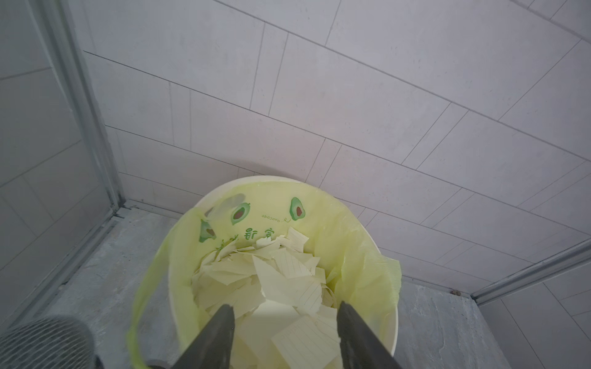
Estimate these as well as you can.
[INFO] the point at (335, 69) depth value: 33.9 cm
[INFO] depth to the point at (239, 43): 33.6 cm
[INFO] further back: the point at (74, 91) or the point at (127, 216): the point at (127, 216)
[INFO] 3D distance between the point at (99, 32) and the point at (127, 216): 36.5 cm
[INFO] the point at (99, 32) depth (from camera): 32.7 cm
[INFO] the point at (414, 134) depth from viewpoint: 38.9 cm
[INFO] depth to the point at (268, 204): 34.4 cm
